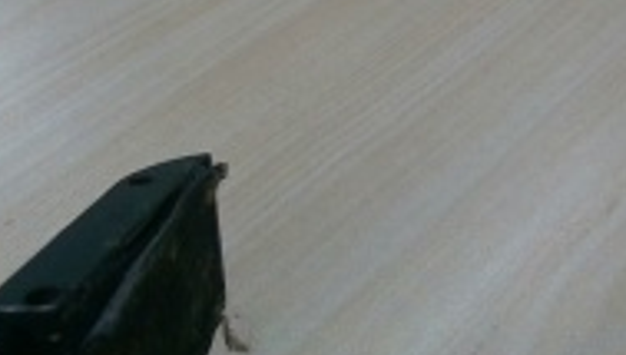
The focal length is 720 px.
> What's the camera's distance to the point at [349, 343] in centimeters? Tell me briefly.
The z-distance from the camera to the point at [349, 343] is 15.3cm.
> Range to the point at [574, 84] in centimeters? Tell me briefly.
In this image, the depth of the point at [574, 84] is roughly 18.6cm.
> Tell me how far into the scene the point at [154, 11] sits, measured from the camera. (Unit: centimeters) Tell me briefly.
The point at [154, 11] appears at a camera distance of 23.3cm.
